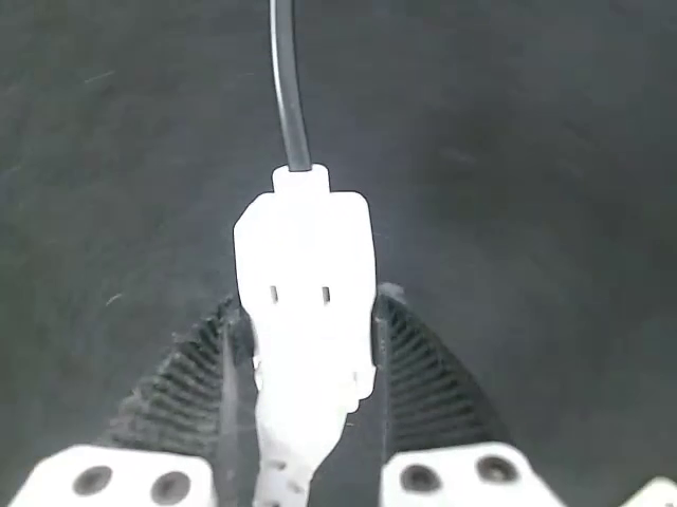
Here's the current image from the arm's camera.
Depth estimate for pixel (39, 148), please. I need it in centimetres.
I'd say 19.3 centimetres.
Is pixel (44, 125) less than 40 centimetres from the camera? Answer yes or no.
yes
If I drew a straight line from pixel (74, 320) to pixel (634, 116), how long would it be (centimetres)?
Straight line: 25.4 centimetres.
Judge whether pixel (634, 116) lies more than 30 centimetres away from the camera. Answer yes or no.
no
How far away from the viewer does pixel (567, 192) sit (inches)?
The depth is 8.0 inches.
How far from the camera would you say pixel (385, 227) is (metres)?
Roughly 0.207 metres.
